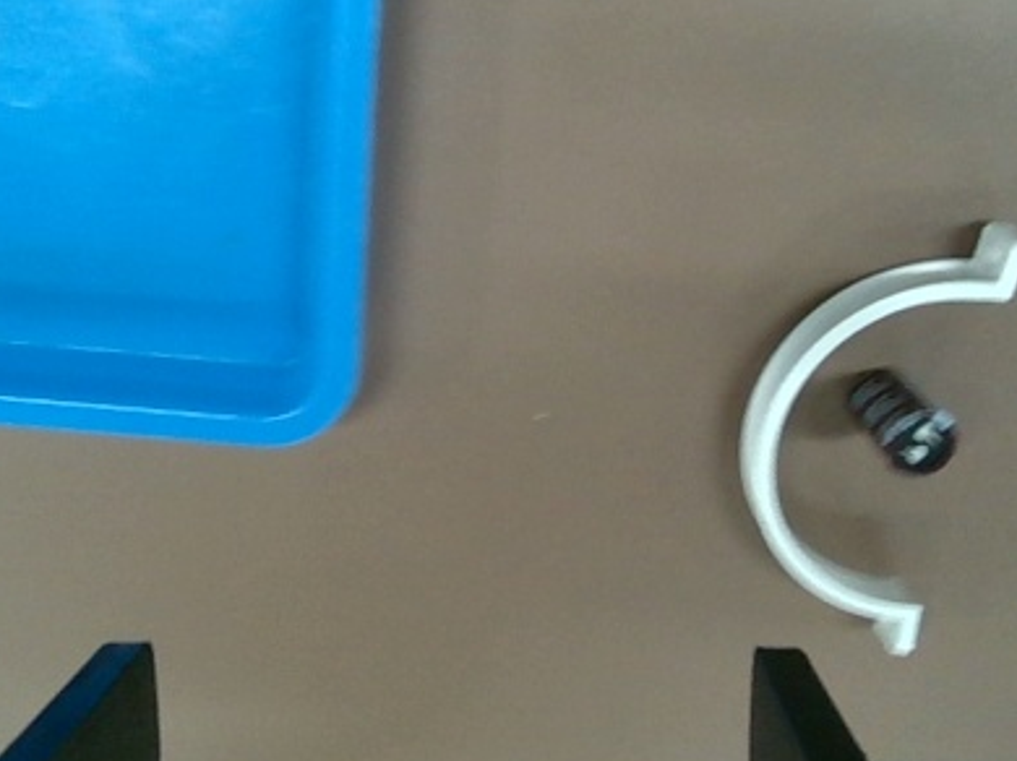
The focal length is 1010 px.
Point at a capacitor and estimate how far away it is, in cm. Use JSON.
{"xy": [906, 426], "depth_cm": 39.3}
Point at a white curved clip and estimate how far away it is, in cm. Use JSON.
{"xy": [987, 277], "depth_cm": 40.4}
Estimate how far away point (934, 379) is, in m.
0.440
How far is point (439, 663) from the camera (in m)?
0.485
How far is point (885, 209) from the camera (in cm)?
41.4
